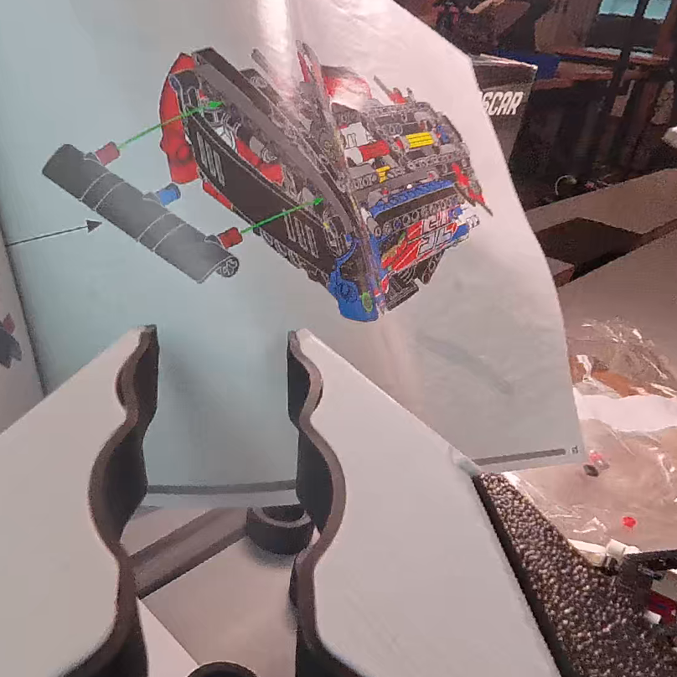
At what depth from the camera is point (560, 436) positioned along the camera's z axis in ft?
0.757

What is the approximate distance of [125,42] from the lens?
174mm

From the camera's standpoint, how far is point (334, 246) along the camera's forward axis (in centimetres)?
19.1

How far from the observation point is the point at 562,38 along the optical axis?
507.2 cm

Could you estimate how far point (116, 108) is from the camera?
0.559 ft

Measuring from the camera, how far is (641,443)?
1.752ft
